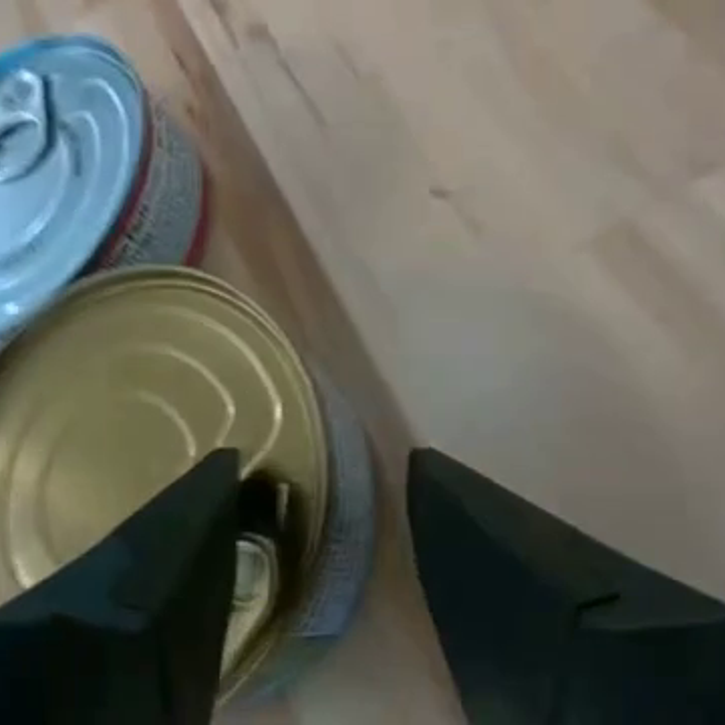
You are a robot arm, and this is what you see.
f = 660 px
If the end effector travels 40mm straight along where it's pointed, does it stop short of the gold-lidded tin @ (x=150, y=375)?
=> no
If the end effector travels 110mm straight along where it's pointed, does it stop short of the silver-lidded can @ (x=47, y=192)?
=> no
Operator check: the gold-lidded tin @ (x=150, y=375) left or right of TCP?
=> left
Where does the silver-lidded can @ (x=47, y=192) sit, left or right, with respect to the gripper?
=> left
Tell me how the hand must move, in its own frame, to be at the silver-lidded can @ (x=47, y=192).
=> left: 64mm, then up: 42mm, then forward: 62mm
